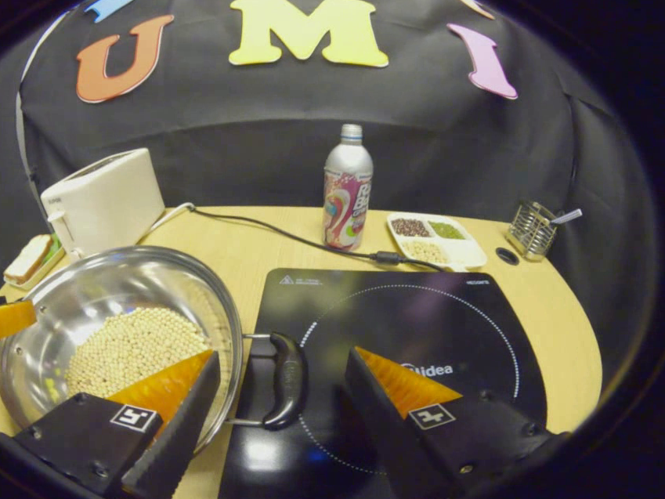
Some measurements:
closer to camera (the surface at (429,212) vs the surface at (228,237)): surface at (228,237)
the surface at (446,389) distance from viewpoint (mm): 93
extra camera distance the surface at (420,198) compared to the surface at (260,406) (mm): 482
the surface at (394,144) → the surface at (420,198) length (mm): 173
